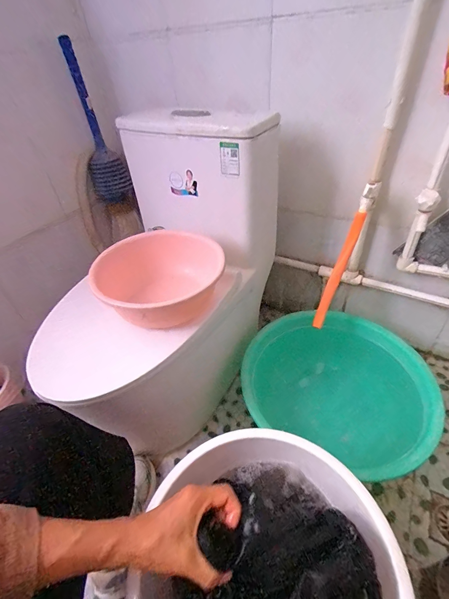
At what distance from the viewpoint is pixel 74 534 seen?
329mm

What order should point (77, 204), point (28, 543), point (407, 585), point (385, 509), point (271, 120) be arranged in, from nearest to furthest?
point (28, 543), point (407, 585), point (271, 120), point (385, 509), point (77, 204)

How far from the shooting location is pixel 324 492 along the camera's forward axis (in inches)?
19.21

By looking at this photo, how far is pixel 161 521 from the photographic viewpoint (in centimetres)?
33.6

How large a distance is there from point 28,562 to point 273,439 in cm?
34.2

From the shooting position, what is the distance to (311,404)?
0.798 metres

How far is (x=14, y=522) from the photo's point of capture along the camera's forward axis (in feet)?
1.059

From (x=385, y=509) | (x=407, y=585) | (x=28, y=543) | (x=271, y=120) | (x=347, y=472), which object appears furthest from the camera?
(x=385, y=509)

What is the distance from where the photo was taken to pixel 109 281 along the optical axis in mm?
722

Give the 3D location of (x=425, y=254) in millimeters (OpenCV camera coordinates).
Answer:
(533, -120, 793)

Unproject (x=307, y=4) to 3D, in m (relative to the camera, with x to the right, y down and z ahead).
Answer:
(0.205, -0.727, 0.734)

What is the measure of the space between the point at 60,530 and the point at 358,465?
1.880ft

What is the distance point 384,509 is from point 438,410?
0.269 metres

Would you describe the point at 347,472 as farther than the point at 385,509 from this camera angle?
No

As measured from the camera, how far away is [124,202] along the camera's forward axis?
44.44 inches

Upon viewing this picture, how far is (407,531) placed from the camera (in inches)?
26.79

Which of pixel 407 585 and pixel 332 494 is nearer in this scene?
pixel 407 585

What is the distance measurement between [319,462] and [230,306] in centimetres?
38.7

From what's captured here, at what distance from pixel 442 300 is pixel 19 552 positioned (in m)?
1.054

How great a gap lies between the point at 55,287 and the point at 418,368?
4.319 ft

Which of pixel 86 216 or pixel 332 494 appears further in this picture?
pixel 86 216

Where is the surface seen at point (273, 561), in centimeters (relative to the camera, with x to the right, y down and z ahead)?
(6.2, 33.6, 38.2)

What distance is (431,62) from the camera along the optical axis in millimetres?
595
